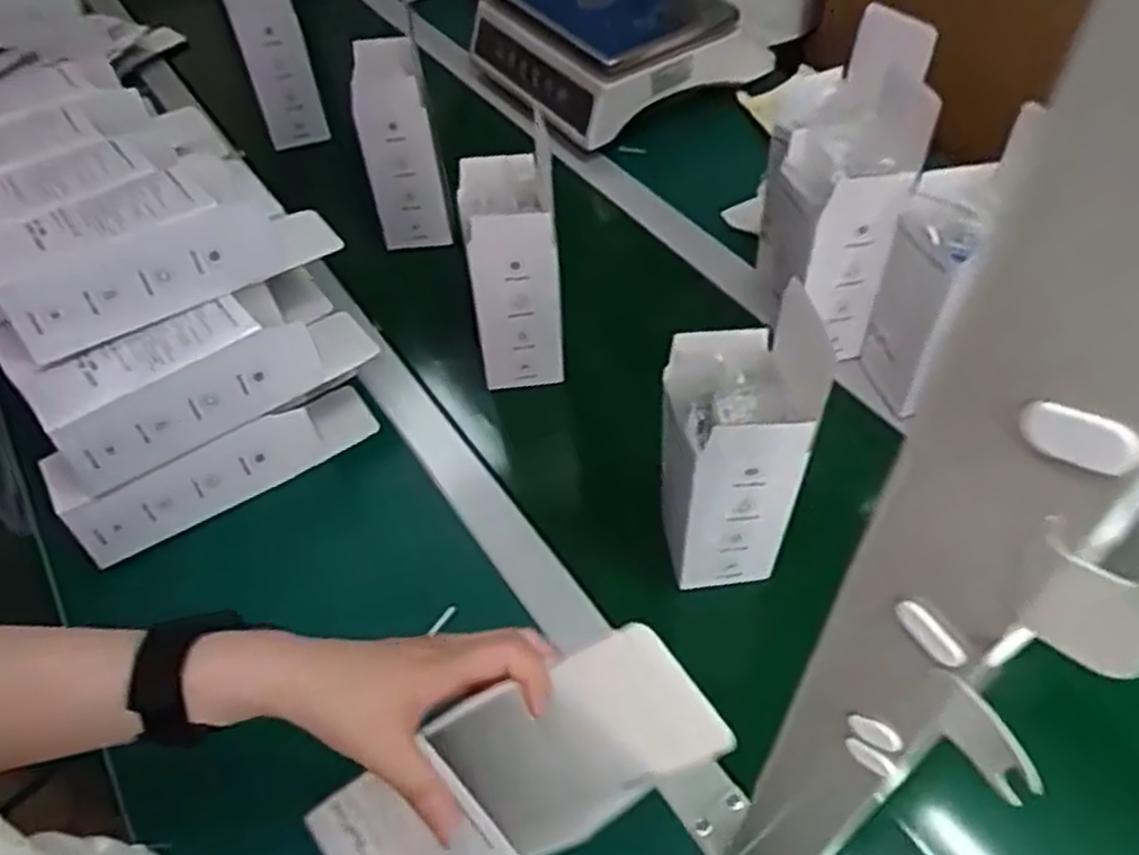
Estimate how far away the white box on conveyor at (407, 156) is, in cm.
84.7
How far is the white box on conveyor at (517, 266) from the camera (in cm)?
71.5
